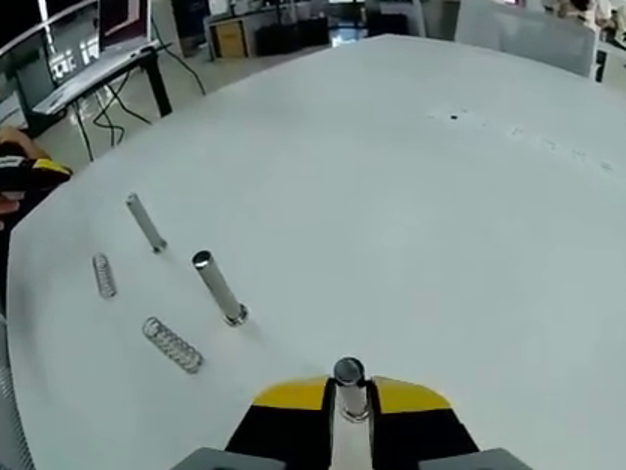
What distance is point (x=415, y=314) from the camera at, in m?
Looks like 0.192 m.
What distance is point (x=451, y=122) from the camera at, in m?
Looks like 0.424 m.
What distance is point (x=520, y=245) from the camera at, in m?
Looks like 0.222 m.
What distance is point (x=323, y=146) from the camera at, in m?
Looks like 0.391 m.
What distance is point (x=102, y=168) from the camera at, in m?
Looks like 0.475 m.
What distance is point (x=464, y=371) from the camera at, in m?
Looks like 0.156 m.
